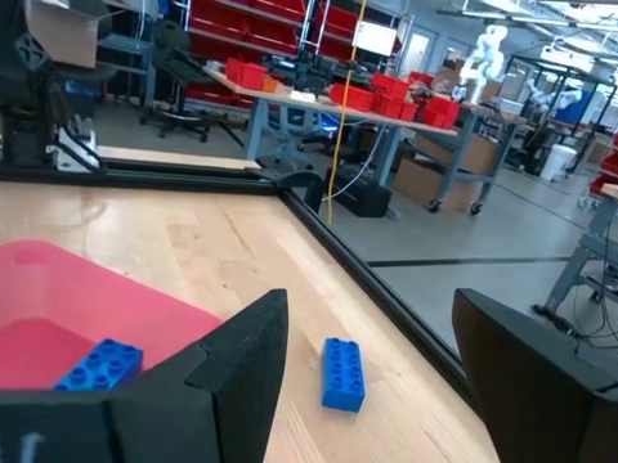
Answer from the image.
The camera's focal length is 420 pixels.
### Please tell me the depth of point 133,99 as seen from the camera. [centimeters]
About 423.4 centimeters.

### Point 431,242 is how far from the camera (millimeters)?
About 3070 millimeters.

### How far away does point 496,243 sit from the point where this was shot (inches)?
About 133.4 inches.

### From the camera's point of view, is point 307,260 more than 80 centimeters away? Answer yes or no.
No.

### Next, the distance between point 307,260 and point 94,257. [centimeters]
About 24.4 centimeters.

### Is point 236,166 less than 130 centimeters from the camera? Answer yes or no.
Yes.

